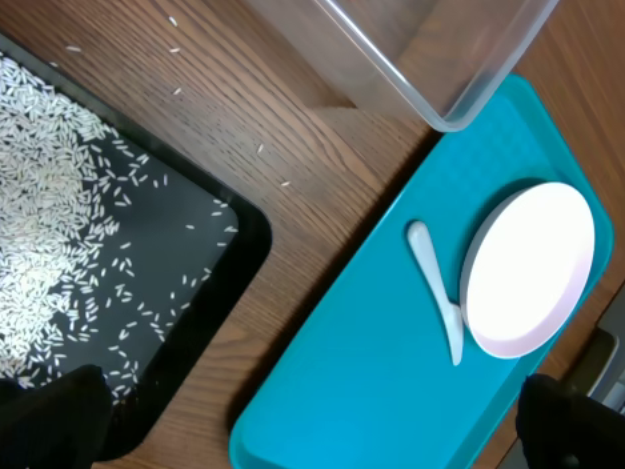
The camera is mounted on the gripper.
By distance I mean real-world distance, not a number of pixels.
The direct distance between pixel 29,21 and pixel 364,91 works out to 194 mm.
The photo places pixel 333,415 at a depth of 393 mm.
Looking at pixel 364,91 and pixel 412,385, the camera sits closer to pixel 364,91.
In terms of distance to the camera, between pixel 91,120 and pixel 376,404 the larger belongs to pixel 376,404.
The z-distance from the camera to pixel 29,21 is 227 mm.
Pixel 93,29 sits 240 mm from the camera.
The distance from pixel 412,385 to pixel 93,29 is 393 mm.
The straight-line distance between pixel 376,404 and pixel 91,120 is 339 mm.
